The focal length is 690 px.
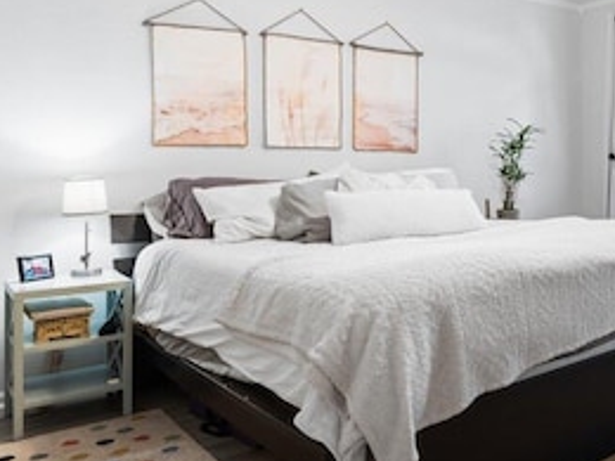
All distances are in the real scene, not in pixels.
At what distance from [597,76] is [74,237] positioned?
170 inches

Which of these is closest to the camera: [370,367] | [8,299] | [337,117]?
[370,367]

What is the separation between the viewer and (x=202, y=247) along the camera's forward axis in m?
3.50

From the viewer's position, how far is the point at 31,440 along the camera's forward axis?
3552 mm

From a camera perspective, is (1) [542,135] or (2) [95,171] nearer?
(2) [95,171]

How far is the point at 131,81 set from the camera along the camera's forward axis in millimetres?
4195

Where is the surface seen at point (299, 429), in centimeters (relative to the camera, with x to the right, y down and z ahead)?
(0, 59, 222)

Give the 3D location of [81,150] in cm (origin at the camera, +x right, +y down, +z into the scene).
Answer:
(-116, -45, 411)

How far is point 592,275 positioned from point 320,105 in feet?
8.42

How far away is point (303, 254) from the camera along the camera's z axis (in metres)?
3.00

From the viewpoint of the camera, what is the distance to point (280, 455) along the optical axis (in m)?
2.40

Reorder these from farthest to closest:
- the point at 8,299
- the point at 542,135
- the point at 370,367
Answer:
the point at 542,135 > the point at 8,299 > the point at 370,367

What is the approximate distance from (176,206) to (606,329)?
2408 mm

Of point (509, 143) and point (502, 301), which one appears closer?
point (502, 301)

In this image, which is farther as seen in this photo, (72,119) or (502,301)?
(72,119)

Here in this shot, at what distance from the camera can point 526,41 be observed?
5.57 m

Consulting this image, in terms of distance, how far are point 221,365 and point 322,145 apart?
7.13 feet

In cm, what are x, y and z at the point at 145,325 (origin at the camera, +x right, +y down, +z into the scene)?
(-72, 43, 365)

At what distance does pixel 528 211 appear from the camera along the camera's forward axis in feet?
18.7

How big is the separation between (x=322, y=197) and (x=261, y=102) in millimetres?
1120

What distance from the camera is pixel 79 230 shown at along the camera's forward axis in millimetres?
4140

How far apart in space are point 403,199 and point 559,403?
1449mm

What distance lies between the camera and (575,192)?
5999 mm
